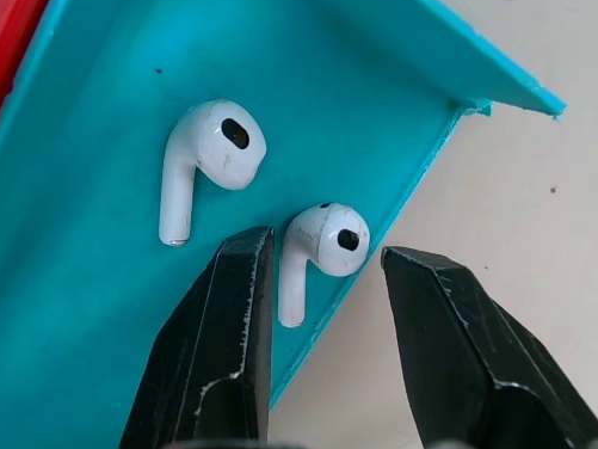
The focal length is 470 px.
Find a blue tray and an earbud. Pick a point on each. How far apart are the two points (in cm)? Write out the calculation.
Blue tray: pixel (76, 339), depth ≈ 10.7 cm
Earbud: pixel (320, 248), depth ≈ 9.5 cm
Gap across the image ≈ 5.9 cm
Depth gap = 10.7 - 9.5 = 1.2 cm
Straight-line distance = sqrt(gap across the image^2 + depth gap^2) = sqrt(5.9^2 + 1.2^2) = 6.0 cm
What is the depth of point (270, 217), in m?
0.105
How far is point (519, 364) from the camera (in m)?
0.064
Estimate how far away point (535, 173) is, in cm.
11.4
